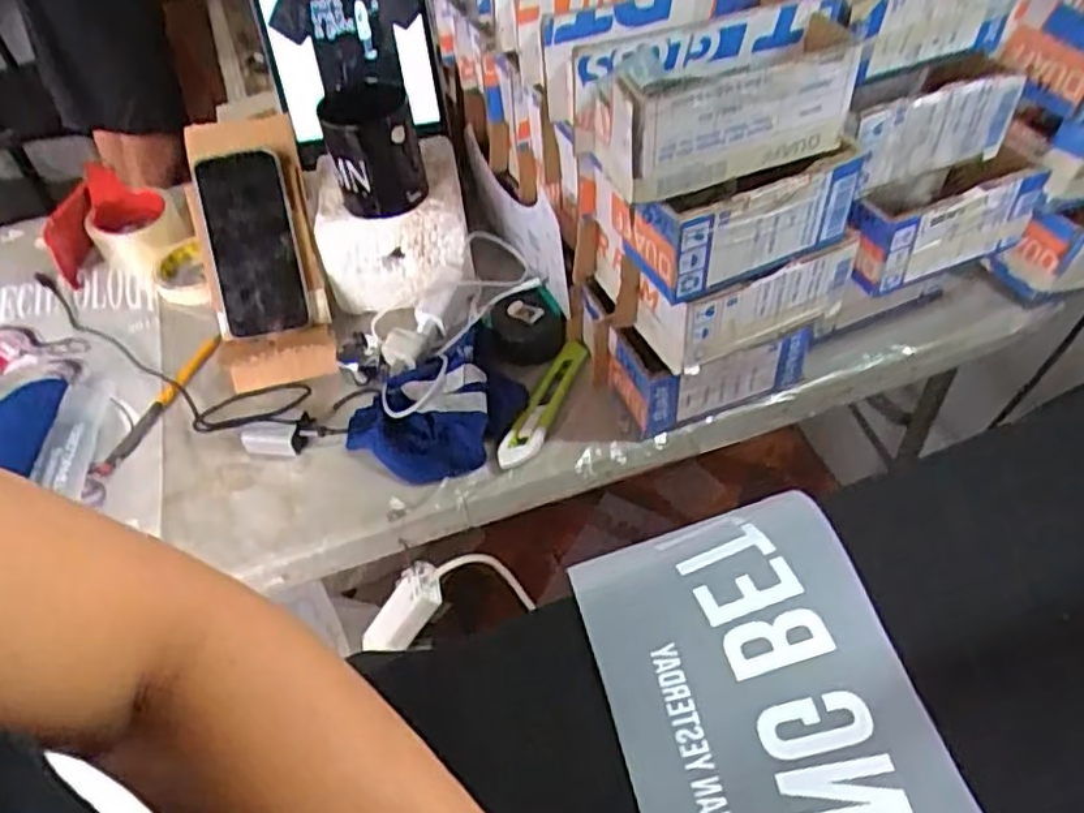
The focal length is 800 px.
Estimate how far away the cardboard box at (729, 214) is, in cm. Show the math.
Opposite edges: (624, 249), (860, 181)
Actual span across the line of sight ≈ 17.4 cm
Span in the image = sqrt((860 - 624)^2 + (249 - 181)^2) = 246 px
Distance = focal length * actual span / span in the image = 800 * 17.4 / 246 = 56.6 cm
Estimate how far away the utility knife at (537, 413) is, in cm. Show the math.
Opposite edges: (583, 344), (503, 470)
Actual span across the line of sight ≈ 13.2 cm
Span in the image = sqrt((583 - 503)^2 + (470 - 344)^2) = 149 px
Distance = focal length * actual span / span in the image = 800 * 13.2 / 149 = 70.9 cm
